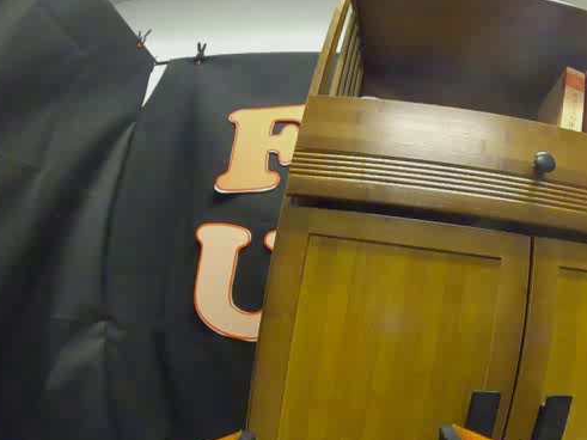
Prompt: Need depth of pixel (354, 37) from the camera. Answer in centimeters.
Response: 73.2

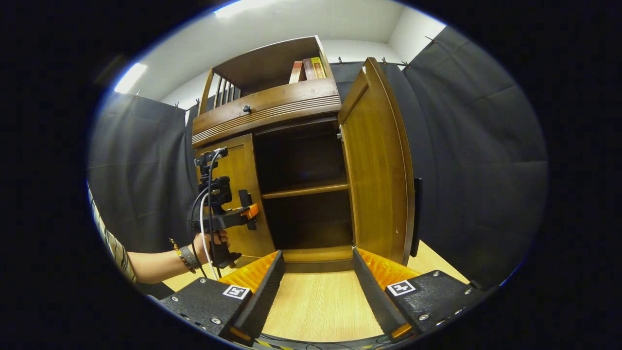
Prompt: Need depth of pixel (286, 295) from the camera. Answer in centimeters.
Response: 38.1

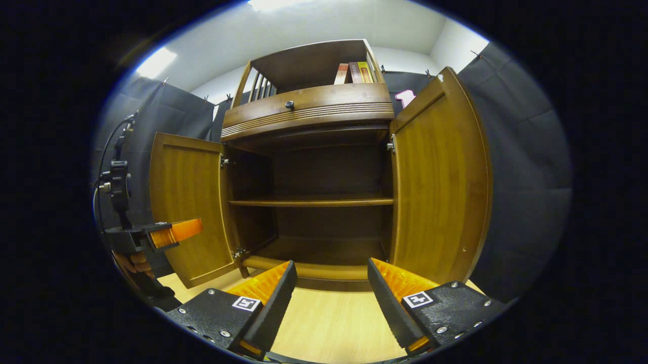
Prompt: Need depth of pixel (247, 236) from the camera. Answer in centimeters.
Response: 60.8

